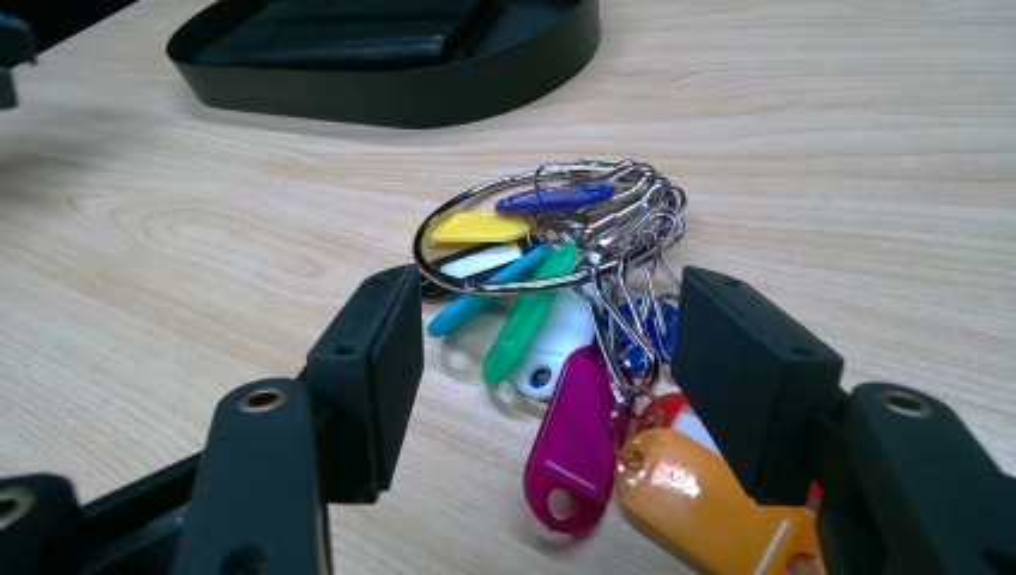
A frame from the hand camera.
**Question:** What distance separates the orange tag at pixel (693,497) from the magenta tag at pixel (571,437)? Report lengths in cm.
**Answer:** 2.9 cm

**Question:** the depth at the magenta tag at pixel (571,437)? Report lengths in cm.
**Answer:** 12.3 cm

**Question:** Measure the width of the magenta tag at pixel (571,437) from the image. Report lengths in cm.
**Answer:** 1.8 cm

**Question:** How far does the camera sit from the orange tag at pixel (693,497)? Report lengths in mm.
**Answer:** 111 mm

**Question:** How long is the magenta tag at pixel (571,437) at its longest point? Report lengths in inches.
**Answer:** 1.5 in

